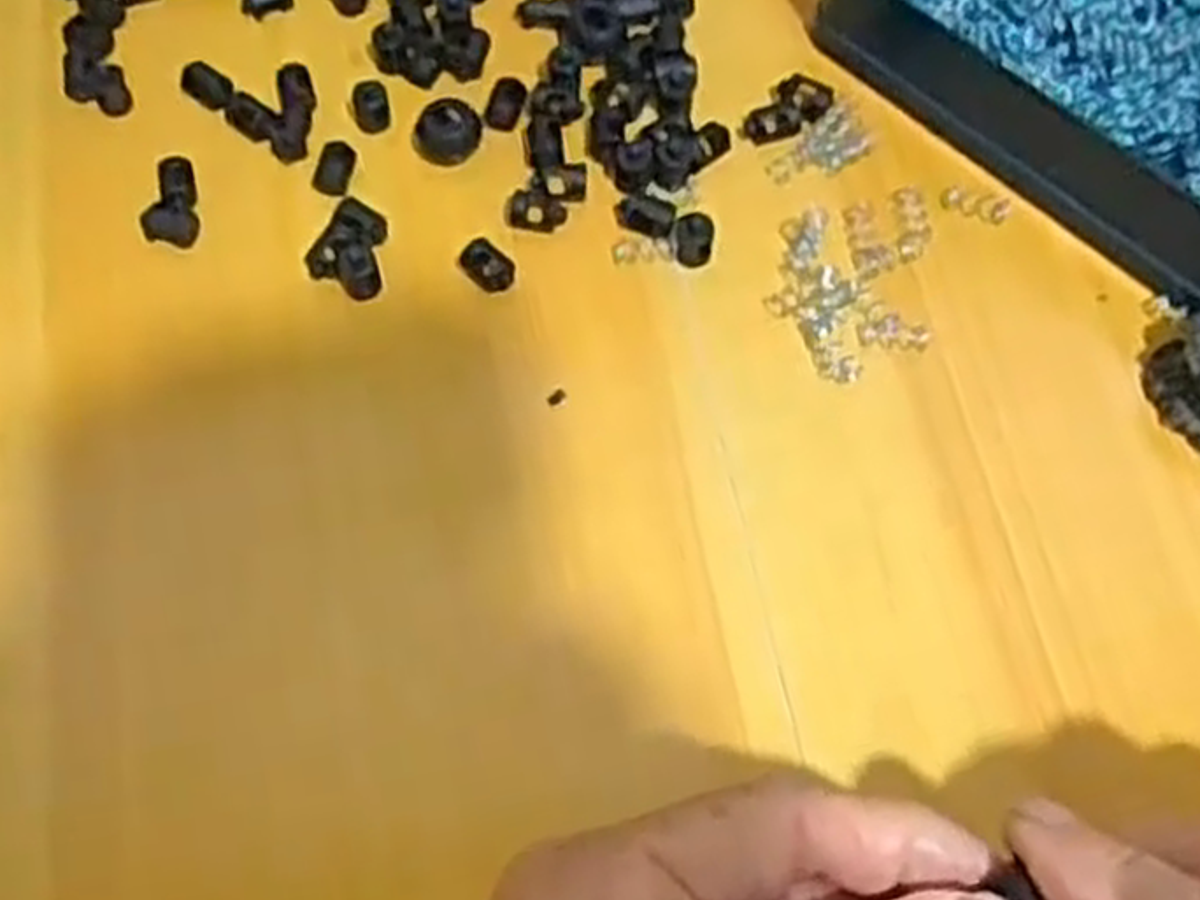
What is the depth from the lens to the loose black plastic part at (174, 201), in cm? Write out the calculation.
Edge pixels: (174, 155), (174, 247)
Physical span across the line of sight ≈ 2.5 cm
Span in the image = 247 - 155 = 92 px
Focal length ≈ 1360 px
Distance from the camera = focal length * physical span / span in the image = 1360 * 2.5 / 92 = 37.0 cm
